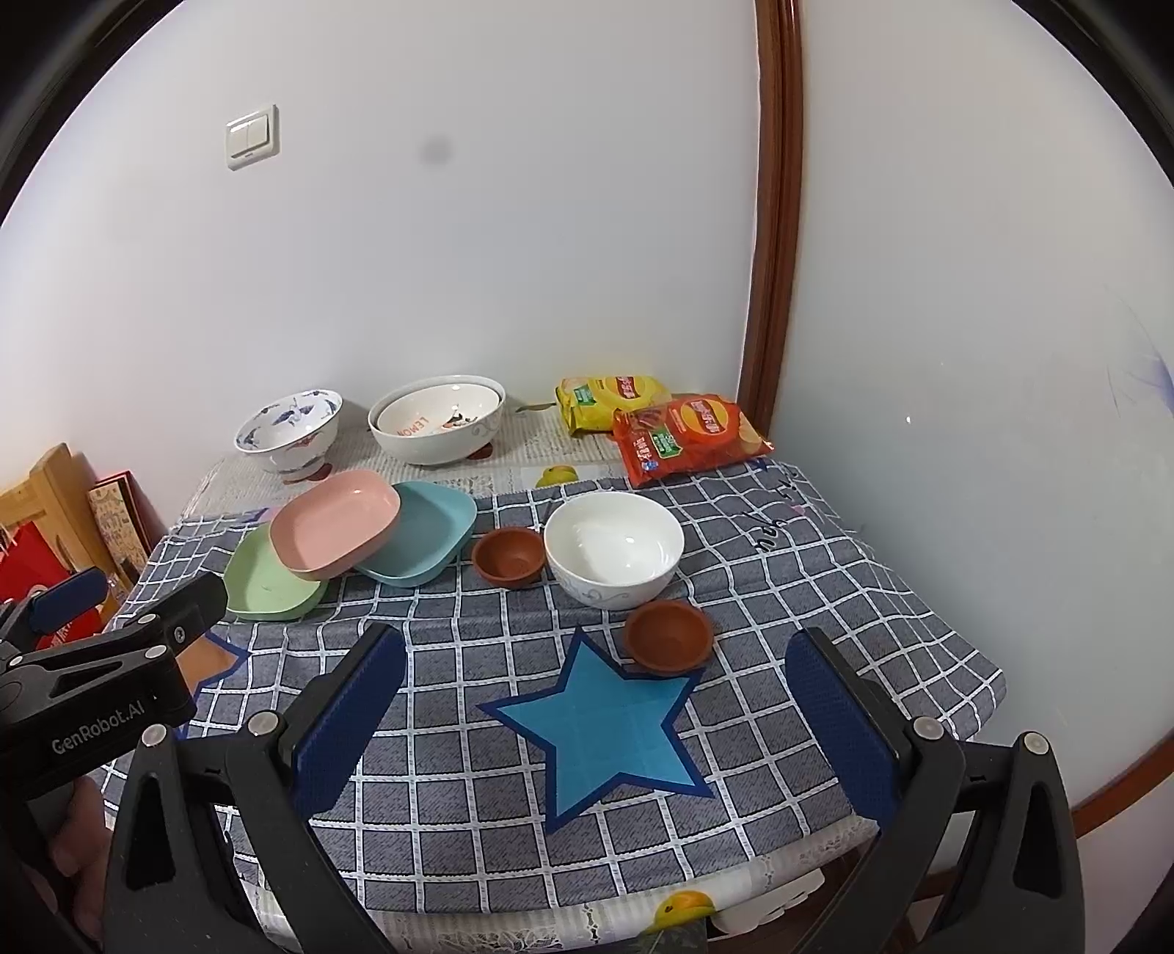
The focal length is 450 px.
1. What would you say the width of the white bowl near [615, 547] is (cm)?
About 11.9 cm across.
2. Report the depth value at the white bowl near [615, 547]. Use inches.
It's 17.0 in away.
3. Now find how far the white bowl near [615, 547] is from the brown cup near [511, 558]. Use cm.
I get 10.2 cm.
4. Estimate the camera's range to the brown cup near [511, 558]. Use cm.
I'd say 43.3 cm.
